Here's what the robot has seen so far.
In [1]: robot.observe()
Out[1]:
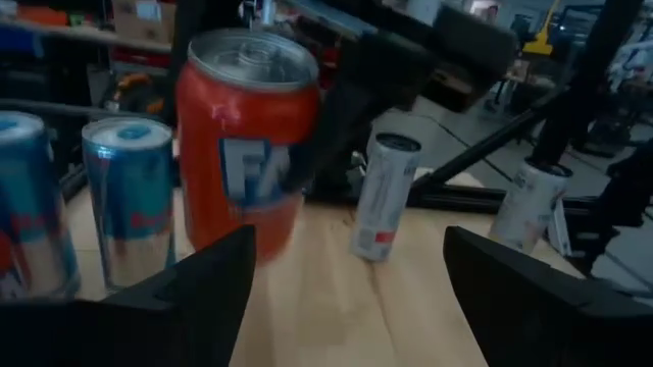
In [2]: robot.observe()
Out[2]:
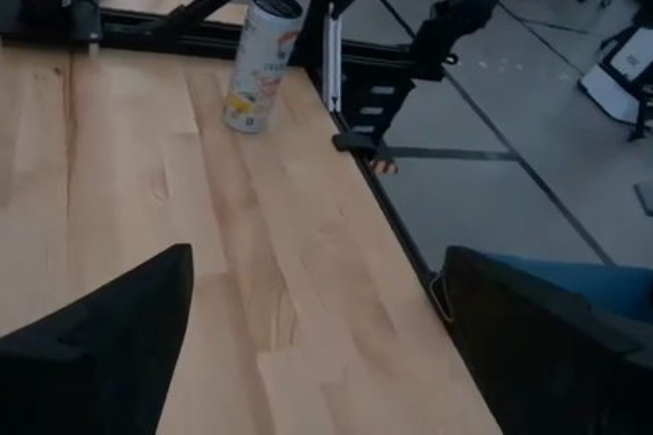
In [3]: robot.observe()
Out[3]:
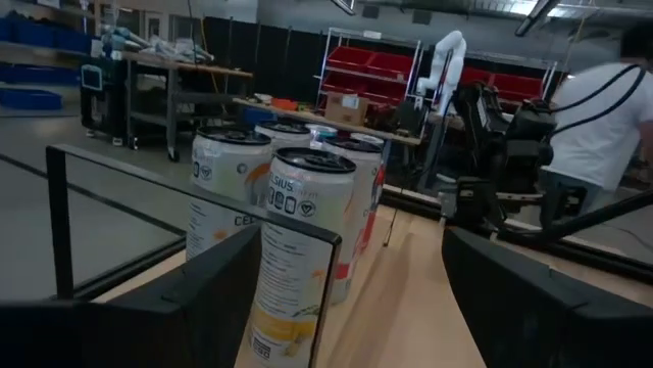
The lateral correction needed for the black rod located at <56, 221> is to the left.
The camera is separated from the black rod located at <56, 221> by 23.7 centimetres.
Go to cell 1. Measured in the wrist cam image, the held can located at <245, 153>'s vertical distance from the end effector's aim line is 2.3 centimetres up.
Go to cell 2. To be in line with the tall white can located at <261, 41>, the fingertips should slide 4.1 centimetres left.
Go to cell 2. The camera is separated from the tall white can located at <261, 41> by 45.9 centimetres.
